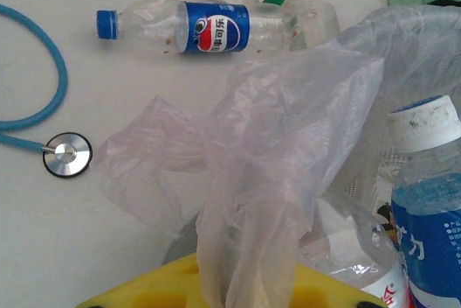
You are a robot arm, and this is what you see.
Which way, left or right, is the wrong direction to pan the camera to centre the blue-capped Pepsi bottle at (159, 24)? Right.
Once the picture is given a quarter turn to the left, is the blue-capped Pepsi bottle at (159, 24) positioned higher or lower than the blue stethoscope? Higher.
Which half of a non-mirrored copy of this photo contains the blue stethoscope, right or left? Left.
